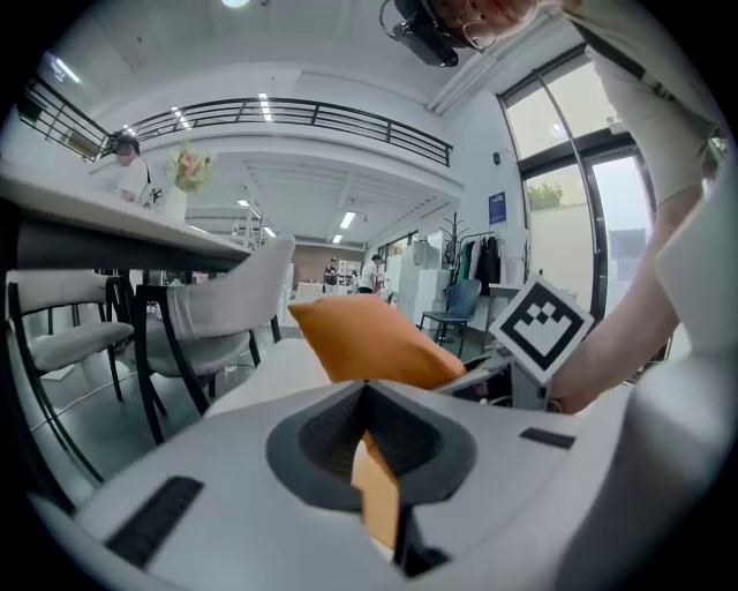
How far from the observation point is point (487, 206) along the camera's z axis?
85.86 inches

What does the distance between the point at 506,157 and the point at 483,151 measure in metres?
0.515

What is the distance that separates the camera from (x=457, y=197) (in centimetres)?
265.6

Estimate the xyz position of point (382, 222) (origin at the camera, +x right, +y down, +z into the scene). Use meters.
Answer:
(0.401, -2.244, 5.066)

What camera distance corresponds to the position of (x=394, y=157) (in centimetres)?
221.8

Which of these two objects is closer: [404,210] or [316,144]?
[316,144]

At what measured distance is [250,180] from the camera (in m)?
2.620

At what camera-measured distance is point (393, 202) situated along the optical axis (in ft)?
12.346

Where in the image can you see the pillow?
(369,341)

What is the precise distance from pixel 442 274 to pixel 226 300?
2.785 metres

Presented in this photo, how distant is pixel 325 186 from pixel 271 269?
3460 mm

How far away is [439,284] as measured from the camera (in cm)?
266.5

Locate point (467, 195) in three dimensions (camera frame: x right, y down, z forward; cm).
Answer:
(169.9, -172.9, 253.2)

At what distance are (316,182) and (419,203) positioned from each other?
2263mm

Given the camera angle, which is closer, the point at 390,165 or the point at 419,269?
the point at 390,165

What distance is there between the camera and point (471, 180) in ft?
7.945

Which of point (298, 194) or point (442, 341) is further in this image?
point (298, 194)

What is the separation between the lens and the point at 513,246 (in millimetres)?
1703
